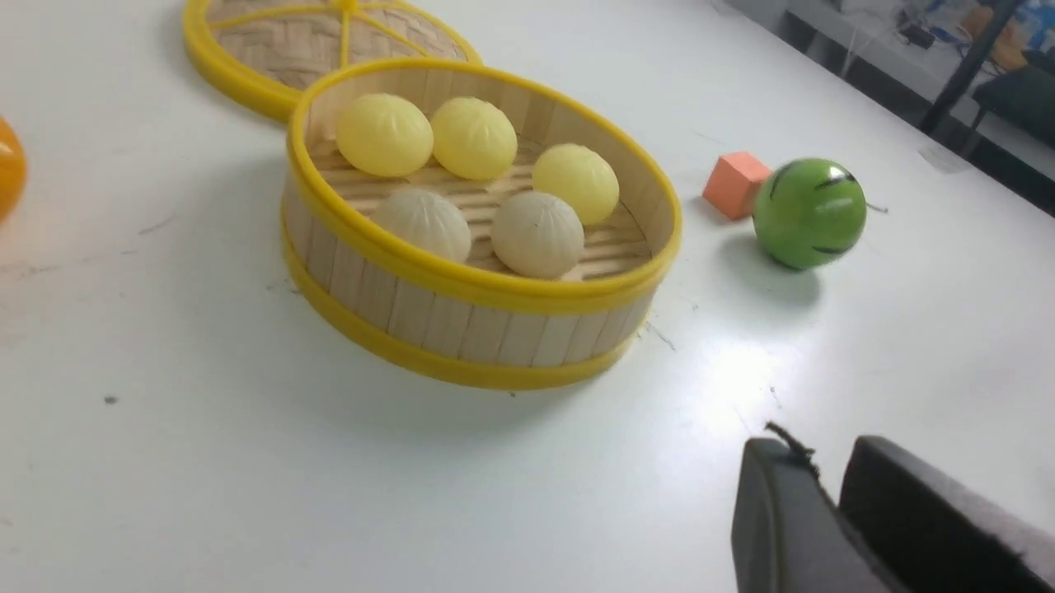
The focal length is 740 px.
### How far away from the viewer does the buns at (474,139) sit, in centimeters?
44.6 centimetres.

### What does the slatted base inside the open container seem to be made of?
Bamboo or wood

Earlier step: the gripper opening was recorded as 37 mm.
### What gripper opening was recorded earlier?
The gripper opening was recorded as 37 mm.

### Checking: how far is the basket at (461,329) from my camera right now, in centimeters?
35.4 centimetres from the camera.

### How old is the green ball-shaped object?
I can't tell its age from the photo.

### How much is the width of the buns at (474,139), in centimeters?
Best guess: 5.1 centimetres.

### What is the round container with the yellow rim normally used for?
It looks like a steamer basket, normally used for steaming food such as buns.

